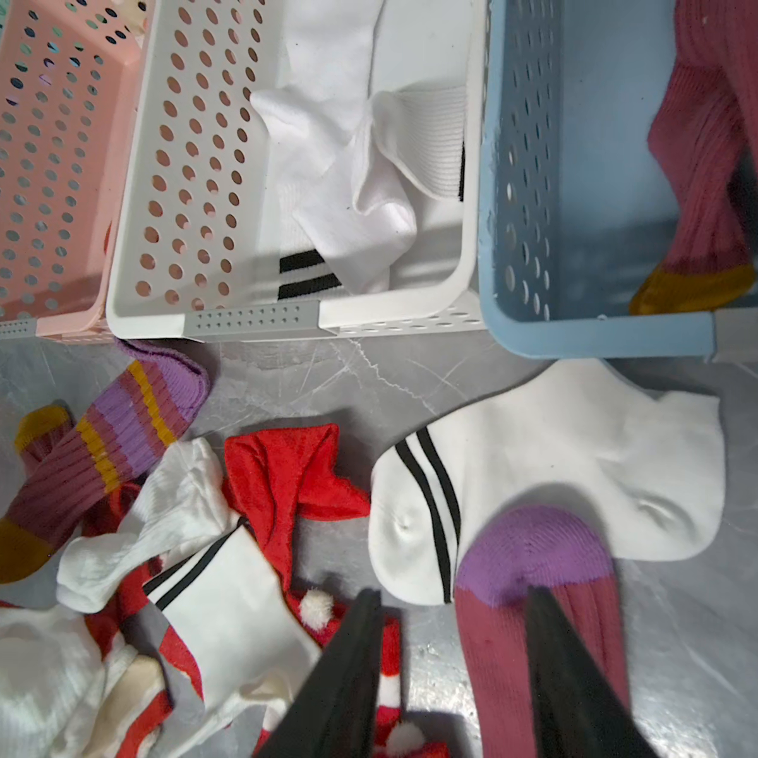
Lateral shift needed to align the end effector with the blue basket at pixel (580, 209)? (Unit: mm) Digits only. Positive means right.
+68

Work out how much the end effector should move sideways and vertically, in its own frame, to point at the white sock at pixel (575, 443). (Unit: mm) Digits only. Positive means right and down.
+61, +30

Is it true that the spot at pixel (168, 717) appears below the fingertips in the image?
yes

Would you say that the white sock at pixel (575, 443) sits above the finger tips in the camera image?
yes

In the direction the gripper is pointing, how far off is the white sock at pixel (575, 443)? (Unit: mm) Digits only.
101

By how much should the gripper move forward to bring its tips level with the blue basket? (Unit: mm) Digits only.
162

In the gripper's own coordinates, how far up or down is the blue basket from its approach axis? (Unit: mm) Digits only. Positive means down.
-59

